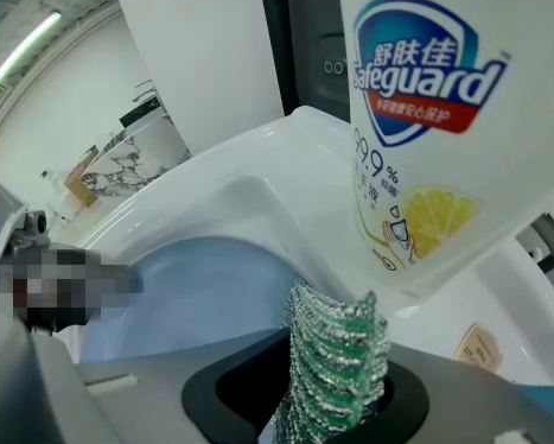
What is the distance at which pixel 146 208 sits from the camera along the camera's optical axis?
206mm

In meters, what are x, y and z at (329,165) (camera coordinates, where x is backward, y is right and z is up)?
(-0.174, 0.051, 0.058)

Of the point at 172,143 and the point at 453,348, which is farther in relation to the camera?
the point at 172,143

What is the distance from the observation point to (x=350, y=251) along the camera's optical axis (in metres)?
0.118

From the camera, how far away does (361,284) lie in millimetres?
103

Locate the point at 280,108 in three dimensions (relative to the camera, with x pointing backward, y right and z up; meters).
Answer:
(-0.403, 0.001, 0.273)

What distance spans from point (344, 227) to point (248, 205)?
127 mm

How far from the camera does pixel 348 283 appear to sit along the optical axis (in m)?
0.107

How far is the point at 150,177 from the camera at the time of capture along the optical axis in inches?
24.81

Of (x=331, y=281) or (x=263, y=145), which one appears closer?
(x=331, y=281)

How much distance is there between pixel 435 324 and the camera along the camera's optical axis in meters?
0.071

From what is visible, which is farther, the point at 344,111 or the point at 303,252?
the point at 344,111

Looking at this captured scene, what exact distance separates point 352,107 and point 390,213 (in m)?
0.046

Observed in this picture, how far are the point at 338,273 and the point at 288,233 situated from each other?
0.073m

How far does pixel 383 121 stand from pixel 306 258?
0.124m

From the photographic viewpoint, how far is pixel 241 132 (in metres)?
0.409

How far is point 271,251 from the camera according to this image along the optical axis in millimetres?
202
